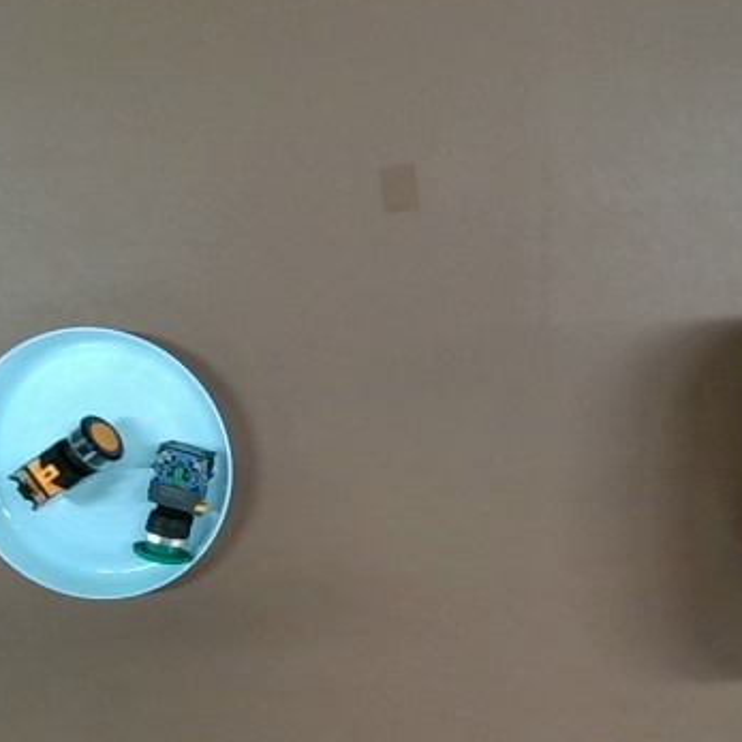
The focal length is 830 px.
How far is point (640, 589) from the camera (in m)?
0.58
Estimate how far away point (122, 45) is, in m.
0.53
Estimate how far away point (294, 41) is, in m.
0.53
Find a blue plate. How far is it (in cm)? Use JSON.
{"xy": [63, 377], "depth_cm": 55.8}
